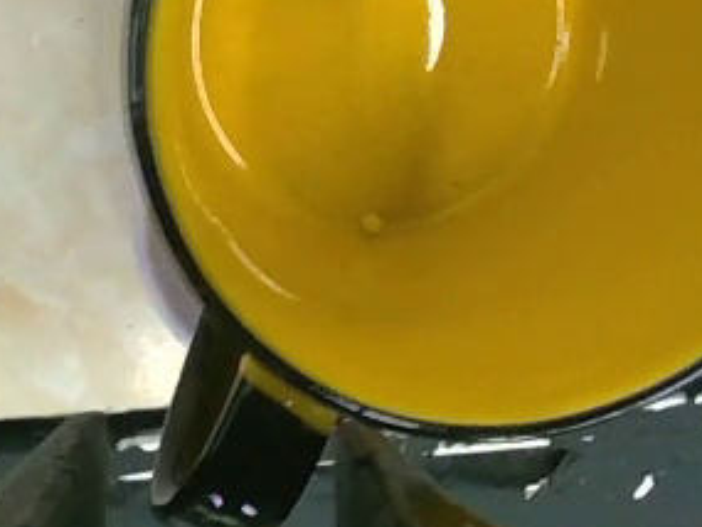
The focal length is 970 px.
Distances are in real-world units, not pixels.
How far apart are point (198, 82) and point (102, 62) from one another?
2.3cm

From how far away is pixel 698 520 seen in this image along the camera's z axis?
9.32 inches

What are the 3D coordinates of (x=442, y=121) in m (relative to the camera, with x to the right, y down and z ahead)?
(0.017, -0.027, 0.188)

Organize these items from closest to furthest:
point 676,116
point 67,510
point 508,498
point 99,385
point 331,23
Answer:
1. point 67,510
2. point 676,116
3. point 331,23
4. point 99,385
5. point 508,498

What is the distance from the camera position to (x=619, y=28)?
0.17 metres

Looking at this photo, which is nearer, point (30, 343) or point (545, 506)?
point (30, 343)

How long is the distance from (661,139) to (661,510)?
0.12 m

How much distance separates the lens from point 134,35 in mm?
98

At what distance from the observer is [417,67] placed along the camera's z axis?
18.4cm

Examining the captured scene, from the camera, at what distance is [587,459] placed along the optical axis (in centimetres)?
22.7

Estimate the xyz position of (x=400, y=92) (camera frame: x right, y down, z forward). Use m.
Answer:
(0.009, -0.032, 0.185)

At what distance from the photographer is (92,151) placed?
0.19 meters

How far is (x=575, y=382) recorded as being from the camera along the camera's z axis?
12.1 centimetres

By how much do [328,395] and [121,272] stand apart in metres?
0.10

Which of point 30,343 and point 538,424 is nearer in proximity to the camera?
point 538,424

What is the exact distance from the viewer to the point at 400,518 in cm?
9.9

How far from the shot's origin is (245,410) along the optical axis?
130 millimetres

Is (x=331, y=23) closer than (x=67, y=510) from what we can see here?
No

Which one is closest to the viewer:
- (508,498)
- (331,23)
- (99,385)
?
(331,23)

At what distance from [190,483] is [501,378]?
1.77 inches

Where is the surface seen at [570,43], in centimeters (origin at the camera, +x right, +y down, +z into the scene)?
(3.9, -4.0, 18.3)

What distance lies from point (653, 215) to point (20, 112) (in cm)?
11.6

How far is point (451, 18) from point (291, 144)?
0.04m
